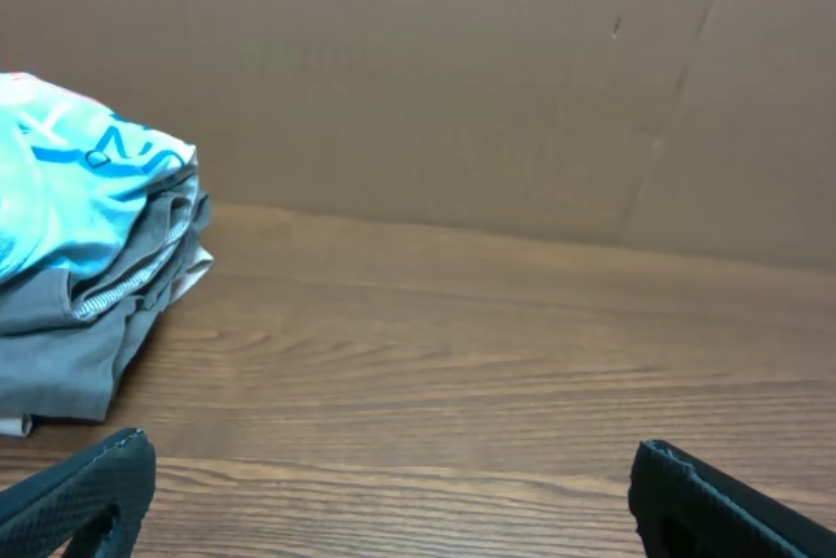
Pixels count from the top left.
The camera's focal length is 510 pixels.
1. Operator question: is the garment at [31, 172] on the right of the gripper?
no
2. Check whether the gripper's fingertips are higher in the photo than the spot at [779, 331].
no
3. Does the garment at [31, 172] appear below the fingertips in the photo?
no
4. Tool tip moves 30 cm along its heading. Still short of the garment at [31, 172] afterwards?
no
